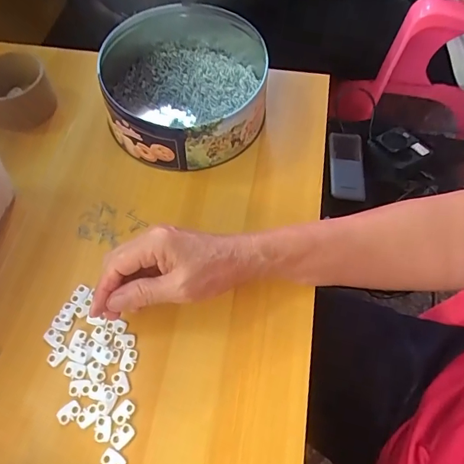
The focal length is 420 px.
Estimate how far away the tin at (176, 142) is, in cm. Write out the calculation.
Edges: (99, 87), (267, 87)
Real size ≈ 19.6 cm
Size in pixels = 267 − 99 = 168 px
Depth = focal length × real size / size in pixels = 420 × 19.6 / 168 = 49.0 cm
